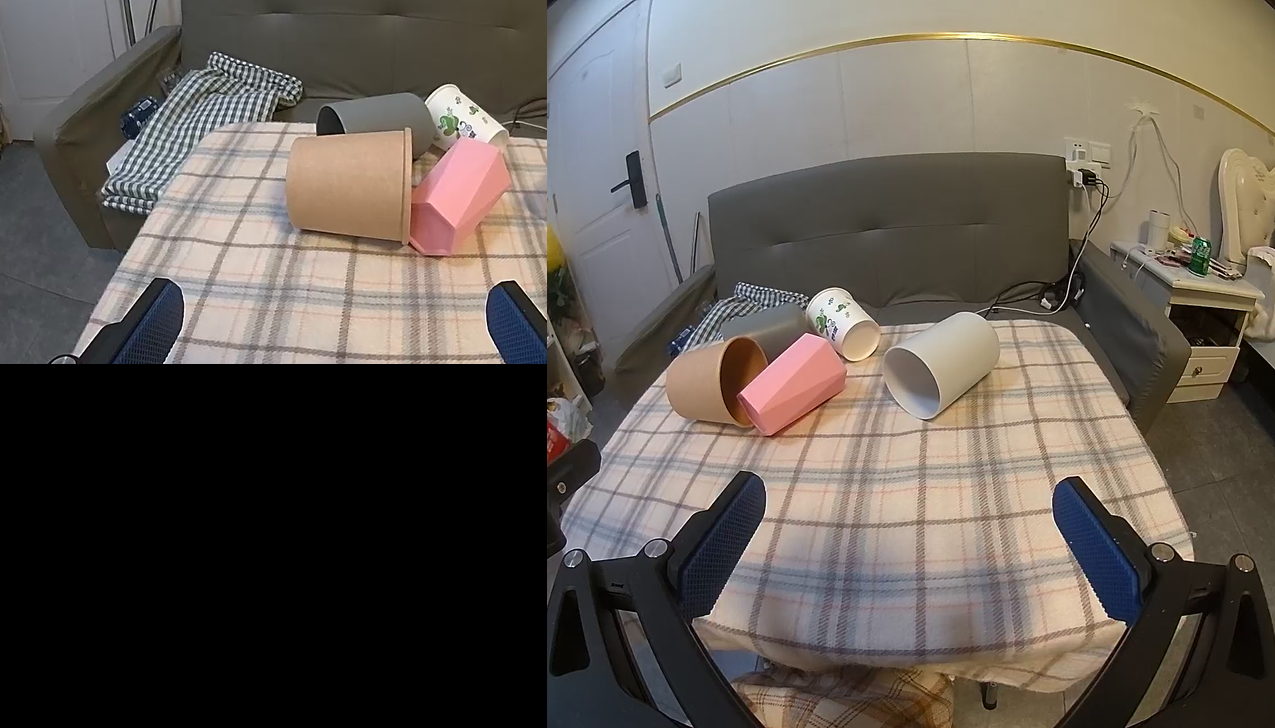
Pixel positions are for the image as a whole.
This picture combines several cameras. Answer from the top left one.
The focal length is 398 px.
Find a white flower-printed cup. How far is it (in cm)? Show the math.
Location: (461, 113)
Edges: (445, 150), (481, 108)
Size in the image = √((481 - 445)² + (150 - 108)²) = 55 px
Real size ≈ 5.7 cm
Distance = focal length × real size / size in the image = 398 × 5.7 / 55 = 41.2 cm
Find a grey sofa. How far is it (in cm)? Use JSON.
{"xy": [382, 10], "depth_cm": 93.2}
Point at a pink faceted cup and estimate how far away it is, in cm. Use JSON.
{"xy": [461, 203], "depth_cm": 27.8}
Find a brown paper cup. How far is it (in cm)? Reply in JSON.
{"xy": [348, 187], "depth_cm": 26.9}
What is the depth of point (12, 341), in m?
0.676
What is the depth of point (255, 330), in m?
0.238
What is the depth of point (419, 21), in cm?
93.1
